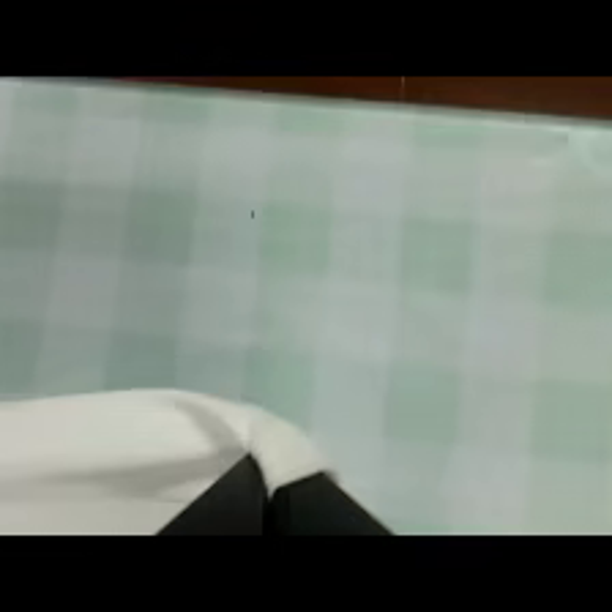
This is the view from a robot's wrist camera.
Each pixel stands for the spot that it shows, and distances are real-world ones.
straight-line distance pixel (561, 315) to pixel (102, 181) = 27.7 cm
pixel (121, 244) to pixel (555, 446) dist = 27.1 cm
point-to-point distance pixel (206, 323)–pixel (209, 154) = 10.3 cm
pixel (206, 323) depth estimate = 36.3 cm
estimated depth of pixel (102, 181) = 37.7 cm
